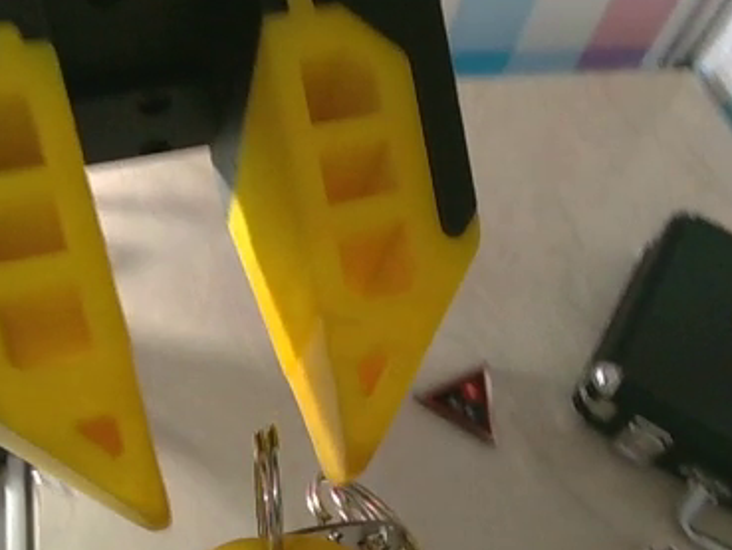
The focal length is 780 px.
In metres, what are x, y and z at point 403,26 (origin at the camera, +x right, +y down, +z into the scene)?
(0.005, -0.036, 0.116)

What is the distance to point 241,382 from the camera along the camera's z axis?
576 millimetres

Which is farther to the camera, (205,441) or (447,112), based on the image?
(205,441)

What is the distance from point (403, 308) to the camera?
0.112m

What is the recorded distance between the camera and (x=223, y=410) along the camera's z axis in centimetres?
56.0

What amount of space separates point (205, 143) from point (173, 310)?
1.522ft

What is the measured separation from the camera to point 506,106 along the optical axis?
2.695 ft

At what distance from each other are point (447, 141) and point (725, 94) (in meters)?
0.901

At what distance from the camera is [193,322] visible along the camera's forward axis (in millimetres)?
597

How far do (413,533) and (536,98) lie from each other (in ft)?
1.604

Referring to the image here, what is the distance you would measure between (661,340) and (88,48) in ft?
1.776

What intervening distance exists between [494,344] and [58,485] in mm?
350

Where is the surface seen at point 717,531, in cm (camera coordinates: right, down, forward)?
(24.8, 18.3, 58.4)

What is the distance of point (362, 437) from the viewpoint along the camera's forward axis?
0.110 metres

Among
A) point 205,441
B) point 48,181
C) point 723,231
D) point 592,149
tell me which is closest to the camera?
point 48,181

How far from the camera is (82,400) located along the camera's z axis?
3.69 inches

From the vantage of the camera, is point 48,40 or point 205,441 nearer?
point 48,40

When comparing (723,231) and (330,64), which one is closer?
(330,64)

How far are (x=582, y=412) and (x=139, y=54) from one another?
531mm

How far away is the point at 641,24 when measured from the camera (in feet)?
3.040

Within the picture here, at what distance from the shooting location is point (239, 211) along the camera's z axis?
0.146m

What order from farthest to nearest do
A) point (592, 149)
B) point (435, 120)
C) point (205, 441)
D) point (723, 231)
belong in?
1. point (592, 149)
2. point (723, 231)
3. point (205, 441)
4. point (435, 120)

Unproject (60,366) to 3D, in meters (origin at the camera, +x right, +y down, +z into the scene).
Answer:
(-0.038, 0.011, 0.094)
